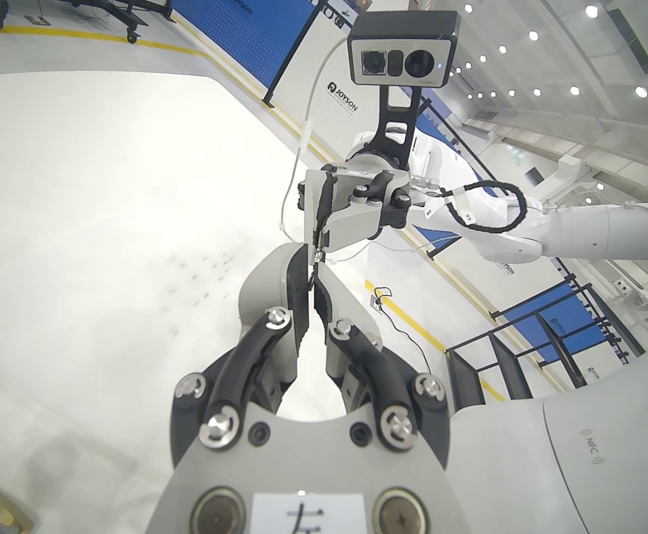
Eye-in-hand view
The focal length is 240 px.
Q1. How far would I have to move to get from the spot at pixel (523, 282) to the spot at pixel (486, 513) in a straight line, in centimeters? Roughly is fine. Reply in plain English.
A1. The Euclidean distance from the spot at pixel (523, 282) to the spot at pixel (486, 513) measures 426 cm.

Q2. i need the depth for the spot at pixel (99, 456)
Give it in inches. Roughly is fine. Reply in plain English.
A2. The camera sees the spot at pixel (99, 456) at a depth of 6 in.

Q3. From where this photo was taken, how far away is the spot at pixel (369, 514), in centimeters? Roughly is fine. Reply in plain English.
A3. In camera coordinates, the spot at pixel (369, 514) has a depth of 5 cm.

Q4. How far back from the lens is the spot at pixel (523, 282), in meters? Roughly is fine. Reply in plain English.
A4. Along the camera's viewing axis, the spot at pixel (523, 282) is 3.43 m out.

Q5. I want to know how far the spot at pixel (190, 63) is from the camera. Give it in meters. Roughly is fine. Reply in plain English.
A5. From the lens, the spot at pixel (190, 63) is about 2.22 m away.

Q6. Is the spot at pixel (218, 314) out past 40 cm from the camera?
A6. No.

